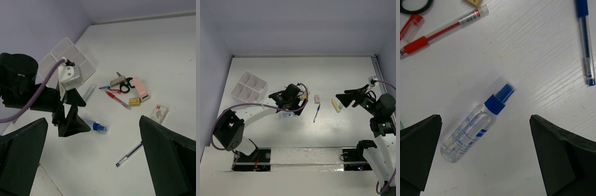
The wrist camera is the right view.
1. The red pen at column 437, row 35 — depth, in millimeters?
189 mm
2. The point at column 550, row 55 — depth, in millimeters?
203 mm
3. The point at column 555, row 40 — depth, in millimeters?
199 mm
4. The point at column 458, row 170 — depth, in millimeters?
245 mm
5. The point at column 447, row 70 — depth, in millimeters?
204 mm
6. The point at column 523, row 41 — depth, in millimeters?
198 mm
